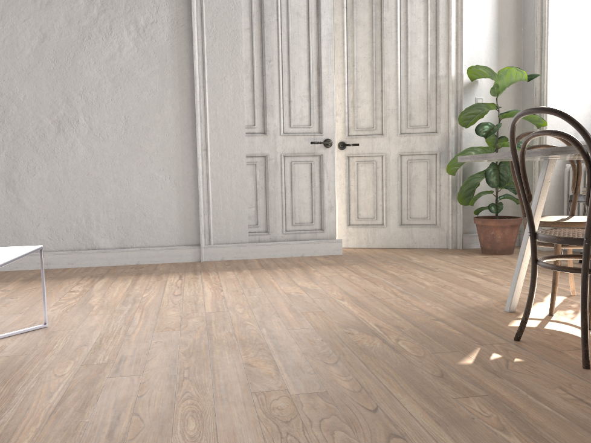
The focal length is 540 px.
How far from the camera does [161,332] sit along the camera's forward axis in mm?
2418

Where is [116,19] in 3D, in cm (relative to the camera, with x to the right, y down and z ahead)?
(-144, -162, 429)

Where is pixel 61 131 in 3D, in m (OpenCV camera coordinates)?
(-1.87, -0.72, 4.28)

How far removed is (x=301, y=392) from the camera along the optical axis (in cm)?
171

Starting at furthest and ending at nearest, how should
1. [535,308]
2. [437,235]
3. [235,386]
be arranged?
[437,235], [535,308], [235,386]

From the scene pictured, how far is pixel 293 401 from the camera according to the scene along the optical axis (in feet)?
5.39

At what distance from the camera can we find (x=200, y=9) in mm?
4400

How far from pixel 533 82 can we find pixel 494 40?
1.73 ft

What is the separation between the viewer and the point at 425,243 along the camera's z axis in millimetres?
5035

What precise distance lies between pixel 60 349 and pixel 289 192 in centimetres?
277

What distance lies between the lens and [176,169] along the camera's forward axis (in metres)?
4.46

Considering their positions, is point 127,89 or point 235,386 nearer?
point 235,386

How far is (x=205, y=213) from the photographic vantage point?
14.9 ft

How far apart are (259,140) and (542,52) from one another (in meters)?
2.58

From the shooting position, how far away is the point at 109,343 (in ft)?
7.45

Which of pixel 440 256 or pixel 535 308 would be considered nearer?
pixel 535 308

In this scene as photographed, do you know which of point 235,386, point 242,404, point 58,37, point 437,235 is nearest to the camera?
point 242,404

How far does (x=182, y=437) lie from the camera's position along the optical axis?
1424mm

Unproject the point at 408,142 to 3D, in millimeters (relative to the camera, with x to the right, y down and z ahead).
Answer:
(1052, -737, 4989)

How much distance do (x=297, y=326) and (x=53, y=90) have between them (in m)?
3.02

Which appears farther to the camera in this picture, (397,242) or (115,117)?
(397,242)

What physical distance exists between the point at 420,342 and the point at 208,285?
1690mm

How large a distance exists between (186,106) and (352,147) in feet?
5.29
